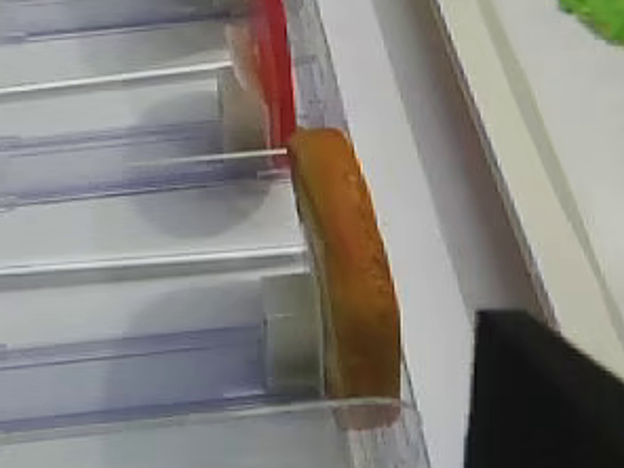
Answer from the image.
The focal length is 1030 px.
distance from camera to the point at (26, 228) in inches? Roughly 16.9 inches.
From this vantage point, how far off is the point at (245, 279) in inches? I'd say 16.3 inches.
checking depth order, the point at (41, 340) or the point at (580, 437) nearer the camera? The point at (580, 437), by the look of it.
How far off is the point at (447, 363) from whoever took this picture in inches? Roughly 15.4 inches from the viewpoint.
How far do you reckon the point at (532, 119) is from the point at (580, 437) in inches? Somewhere around 15.1 inches.
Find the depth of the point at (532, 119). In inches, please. Somewhere near 18.3 inches.
